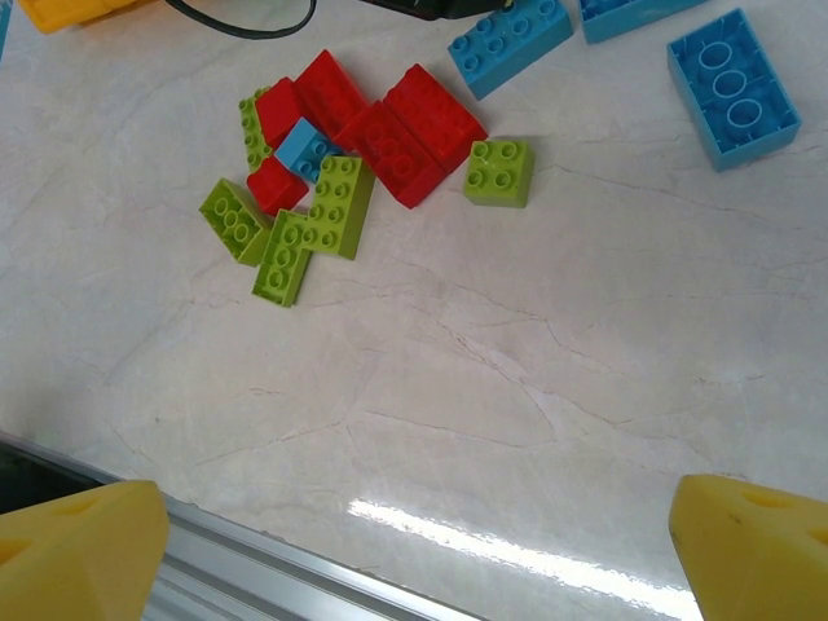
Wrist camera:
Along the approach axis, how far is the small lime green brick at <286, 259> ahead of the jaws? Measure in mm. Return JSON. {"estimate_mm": 266}
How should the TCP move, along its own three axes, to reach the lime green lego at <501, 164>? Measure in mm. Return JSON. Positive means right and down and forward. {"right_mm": 48, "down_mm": -23, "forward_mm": 215}
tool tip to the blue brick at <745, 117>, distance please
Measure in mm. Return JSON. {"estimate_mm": 236}
